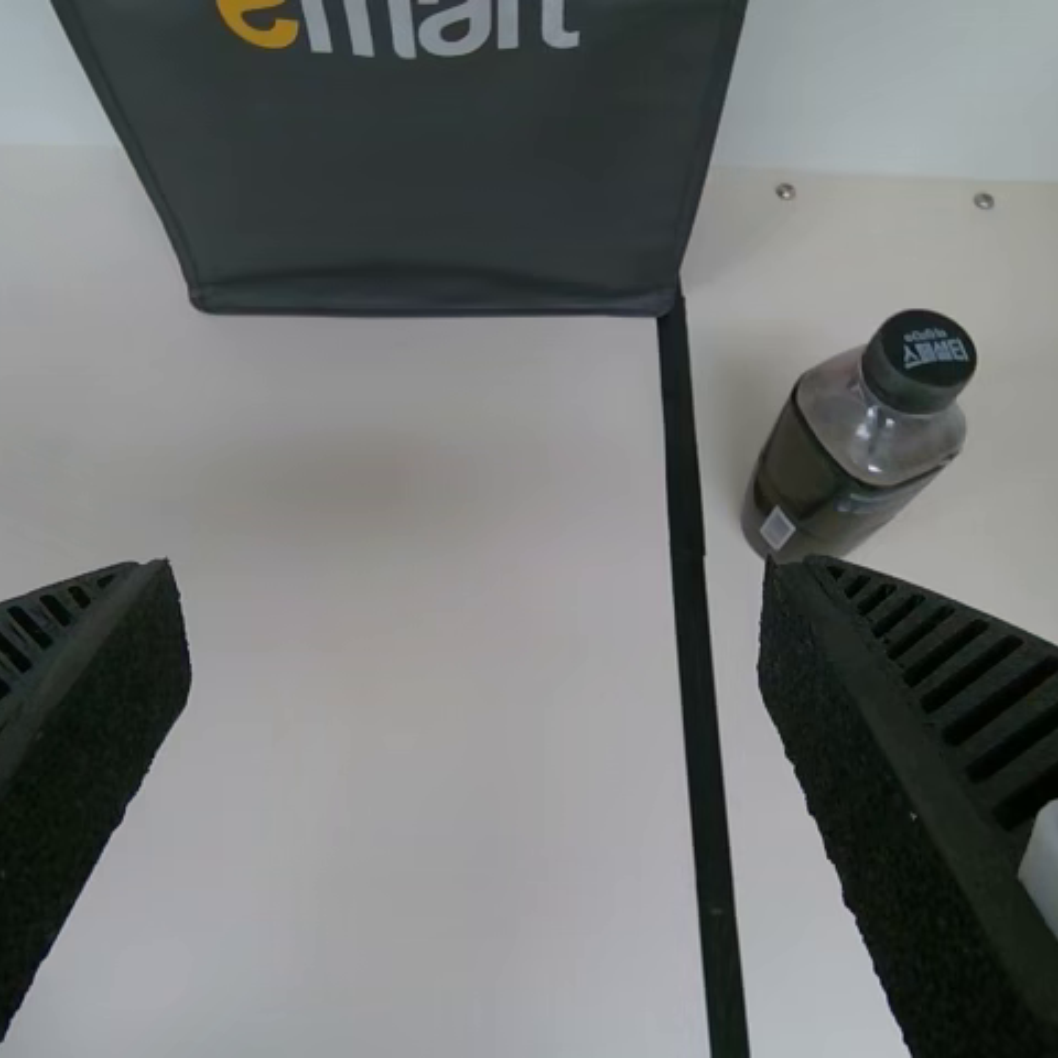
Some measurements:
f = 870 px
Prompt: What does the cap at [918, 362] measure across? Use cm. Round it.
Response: 4 centimeters

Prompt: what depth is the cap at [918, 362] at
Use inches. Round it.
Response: 13 inches

